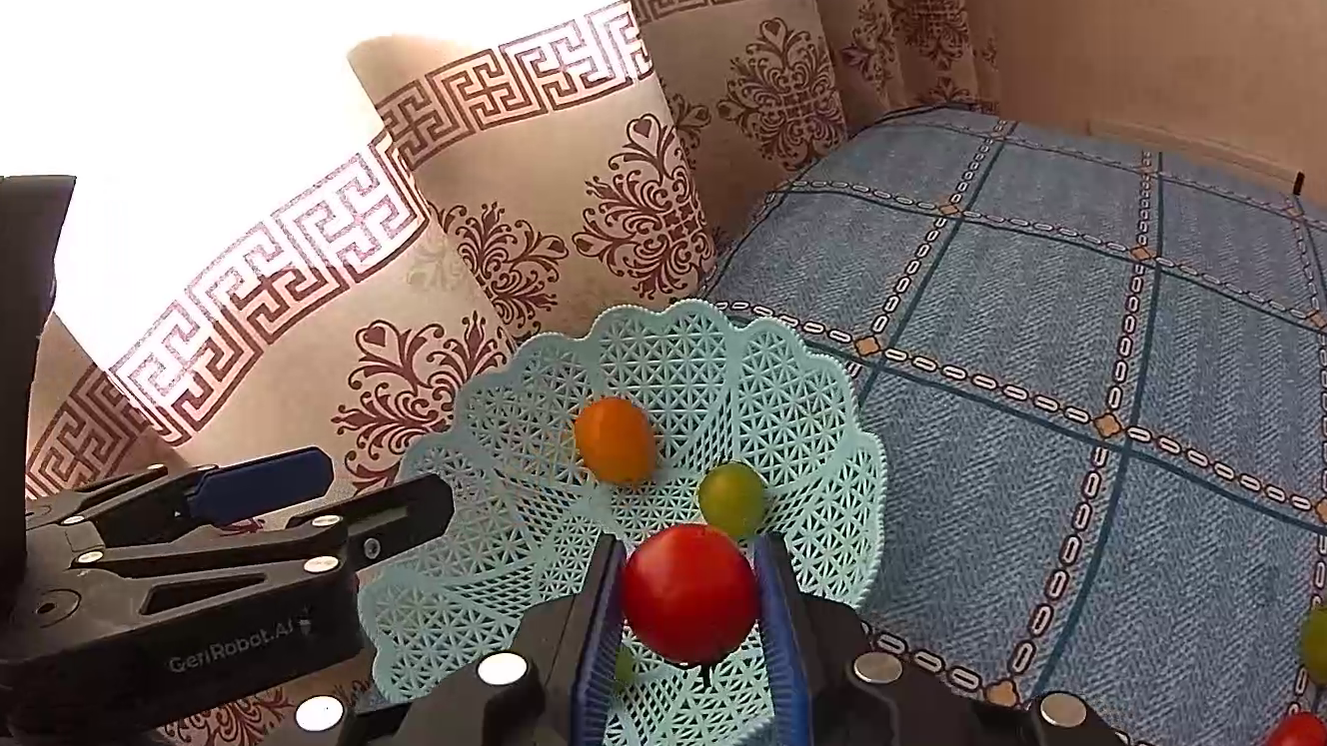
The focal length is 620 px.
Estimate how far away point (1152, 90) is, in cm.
70.0
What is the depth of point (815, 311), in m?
0.33
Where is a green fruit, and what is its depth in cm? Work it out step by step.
Location: (731, 495)
Edge pixels: (702, 480), (764, 516)
Size in pixels = √((764 - 702)² + (516 - 480)²) = 72 px
True size ≈ 2.9 cm
Distance from the camera = focal length × true size / size in pixels = 620 × 2.9 / 72 = 25.0 cm
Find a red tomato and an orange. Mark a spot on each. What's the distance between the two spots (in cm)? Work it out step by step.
Red tomato: pixel (686, 581), depth ≈ 10.9 cm
Orange: pixel (615, 436), depth ≈ 27.2 cm
Difference across the image ≈ 3.6 cm
Depth difference = 27.2 - 10.9 = 16.3 cm
Distance = √(difference across the image² + depth difference²) = √(3.6² + 16.3²) = 16.7 cm
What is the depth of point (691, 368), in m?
0.29
